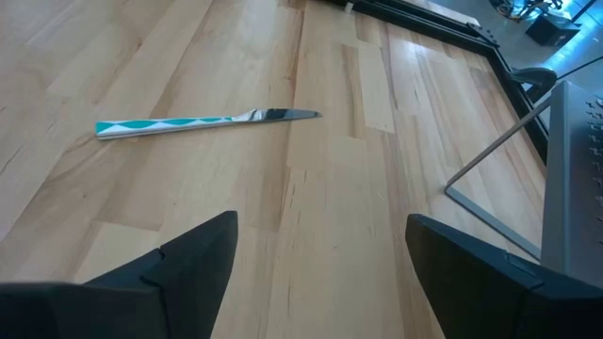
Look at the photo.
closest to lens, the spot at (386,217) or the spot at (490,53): the spot at (386,217)
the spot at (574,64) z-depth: 3327 mm
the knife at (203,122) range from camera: 299 mm
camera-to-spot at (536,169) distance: 434 mm
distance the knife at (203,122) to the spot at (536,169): 456 mm
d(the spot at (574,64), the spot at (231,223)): 4594 mm
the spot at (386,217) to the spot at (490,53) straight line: 512 mm
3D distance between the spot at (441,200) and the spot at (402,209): 58 mm
